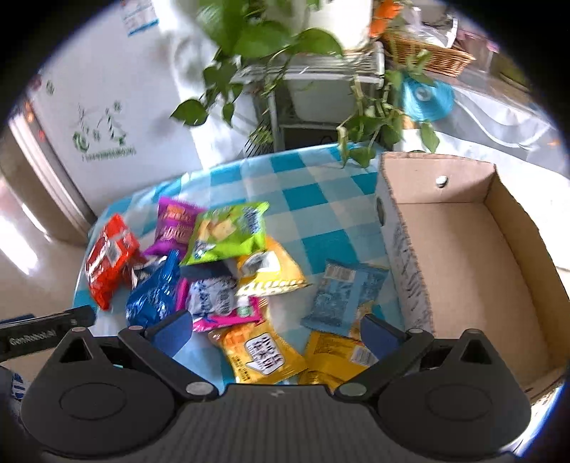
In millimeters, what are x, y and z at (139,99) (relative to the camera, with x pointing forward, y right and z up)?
(361, -235, 248)

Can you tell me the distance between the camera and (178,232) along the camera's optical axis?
280 millimetres

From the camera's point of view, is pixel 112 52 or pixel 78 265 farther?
pixel 78 265

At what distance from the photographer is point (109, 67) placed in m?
0.310

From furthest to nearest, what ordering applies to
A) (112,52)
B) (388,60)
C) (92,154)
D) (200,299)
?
(92,154) > (388,60) > (112,52) > (200,299)

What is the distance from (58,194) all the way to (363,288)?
86.6 cm

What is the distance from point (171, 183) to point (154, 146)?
3.30 inches

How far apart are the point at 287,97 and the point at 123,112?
1.365ft

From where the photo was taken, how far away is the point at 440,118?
0.372 m

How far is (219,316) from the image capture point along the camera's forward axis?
0.236 metres

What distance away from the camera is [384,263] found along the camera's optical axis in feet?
0.926

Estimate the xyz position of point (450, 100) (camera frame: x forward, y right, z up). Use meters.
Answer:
(0.337, 0.302, 0.250)

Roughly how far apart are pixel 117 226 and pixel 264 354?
0.822 ft

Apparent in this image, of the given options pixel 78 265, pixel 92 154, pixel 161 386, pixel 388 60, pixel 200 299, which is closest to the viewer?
pixel 161 386

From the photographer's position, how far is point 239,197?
400 mm

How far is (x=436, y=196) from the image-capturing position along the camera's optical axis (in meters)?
0.310

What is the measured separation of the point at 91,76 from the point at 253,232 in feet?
1.480

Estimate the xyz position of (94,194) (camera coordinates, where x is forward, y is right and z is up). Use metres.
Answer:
(0.635, -0.533, 0.145)

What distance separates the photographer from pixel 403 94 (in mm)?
361

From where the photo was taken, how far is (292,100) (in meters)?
0.621

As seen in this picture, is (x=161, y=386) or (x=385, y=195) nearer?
(x=161, y=386)

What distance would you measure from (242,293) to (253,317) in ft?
0.108

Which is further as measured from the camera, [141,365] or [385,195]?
[385,195]
